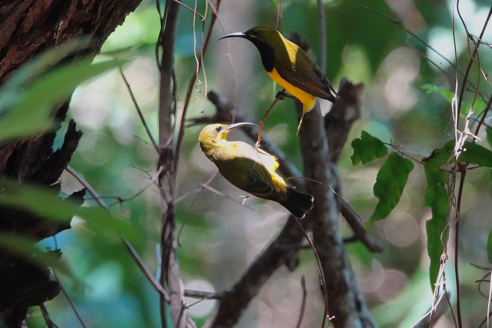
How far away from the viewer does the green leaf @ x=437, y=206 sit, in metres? The depth of the green leaf @ x=437, y=206 is 0.486 meters.
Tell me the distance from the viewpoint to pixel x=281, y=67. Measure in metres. The distance between the lens and pixel x=281, y=67 is 0.485 meters.
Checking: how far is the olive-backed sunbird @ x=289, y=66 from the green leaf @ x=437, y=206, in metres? Measured point to point, the olive-backed sunbird @ x=289, y=66 and the green leaf @ x=437, y=206 are 0.154 meters apart.
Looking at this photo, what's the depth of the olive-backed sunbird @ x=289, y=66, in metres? Looking through the camera, the olive-backed sunbird @ x=289, y=66 is about 0.484 meters away.
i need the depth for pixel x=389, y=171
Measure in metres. Relative to the camera, pixel x=389, y=171 sits at a depth of 0.500 meters.
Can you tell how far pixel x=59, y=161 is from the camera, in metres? From the viewpoint of this photo, pixel x=59, y=161 is 0.455 meters away.
